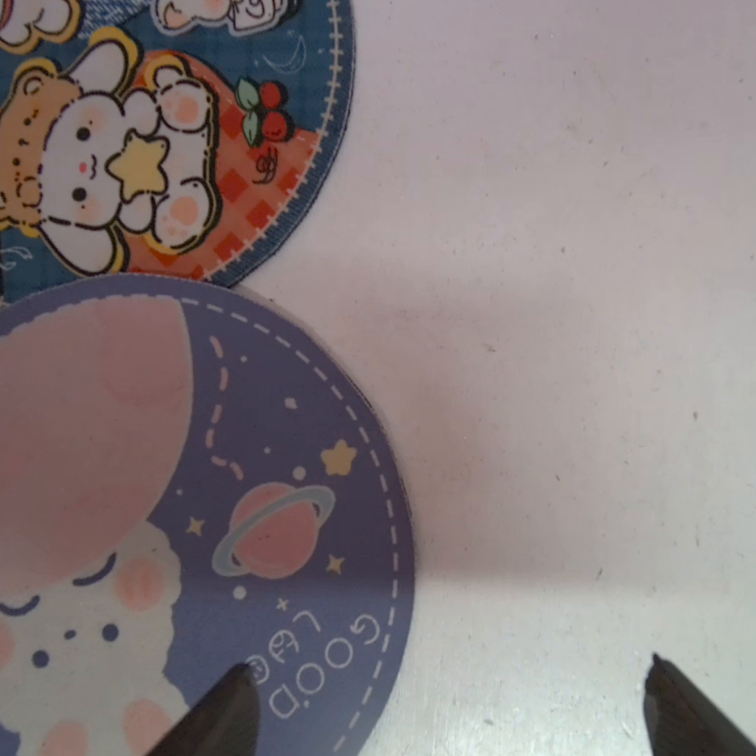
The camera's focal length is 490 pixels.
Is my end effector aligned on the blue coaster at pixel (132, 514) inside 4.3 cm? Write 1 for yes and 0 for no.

0

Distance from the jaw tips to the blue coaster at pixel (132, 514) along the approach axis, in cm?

6.6 cm.

